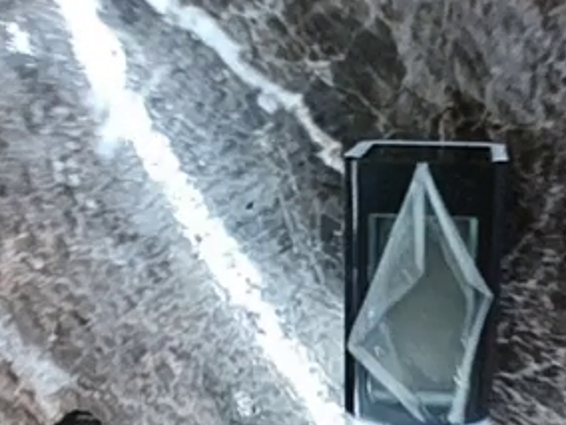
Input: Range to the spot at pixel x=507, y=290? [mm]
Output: 141 mm
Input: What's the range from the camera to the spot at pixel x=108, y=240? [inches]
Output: 6.5 in
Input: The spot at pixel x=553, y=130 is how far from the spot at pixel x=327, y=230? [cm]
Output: 5.3 cm
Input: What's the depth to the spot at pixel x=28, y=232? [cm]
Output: 17.3 cm
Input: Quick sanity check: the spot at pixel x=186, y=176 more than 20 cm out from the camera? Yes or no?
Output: no
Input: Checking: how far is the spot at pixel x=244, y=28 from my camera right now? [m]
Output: 0.144 m
